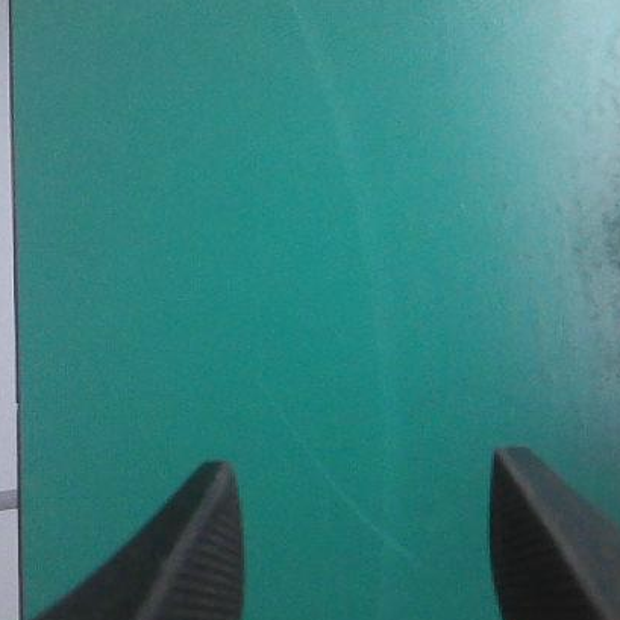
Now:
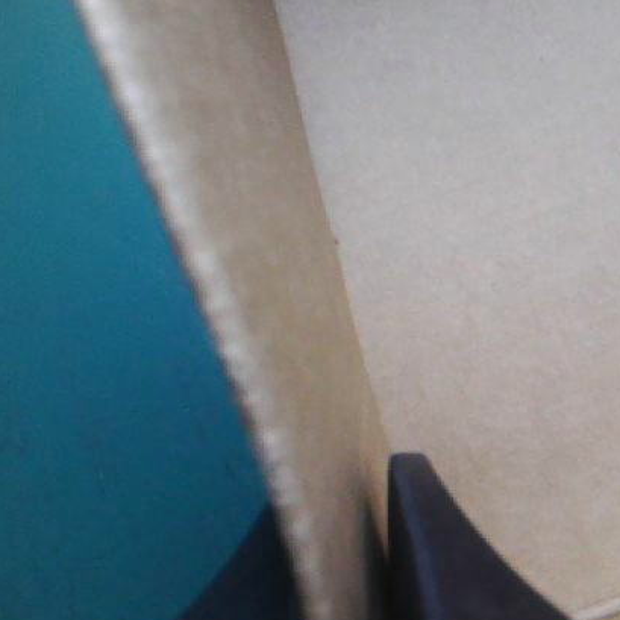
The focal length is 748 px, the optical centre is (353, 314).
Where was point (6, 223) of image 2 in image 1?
out of view
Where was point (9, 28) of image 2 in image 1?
out of view
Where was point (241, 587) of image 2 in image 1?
on the gripper
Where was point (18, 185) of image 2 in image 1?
out of view
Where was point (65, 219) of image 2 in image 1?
out of view
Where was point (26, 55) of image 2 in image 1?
out of view
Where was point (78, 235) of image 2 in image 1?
out of view
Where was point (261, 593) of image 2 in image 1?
on the gripper
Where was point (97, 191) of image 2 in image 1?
out of view
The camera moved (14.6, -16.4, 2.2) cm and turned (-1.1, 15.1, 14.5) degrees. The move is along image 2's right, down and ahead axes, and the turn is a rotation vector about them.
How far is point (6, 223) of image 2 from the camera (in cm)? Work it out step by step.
Match in image 1: out of view, so can't triangulate
Estimated depth ≈ 30.9 cm
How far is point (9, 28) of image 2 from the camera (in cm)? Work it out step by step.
Match in image 1: out of view, so can't triangulate
Estimated depth ≈ 31.5 cm
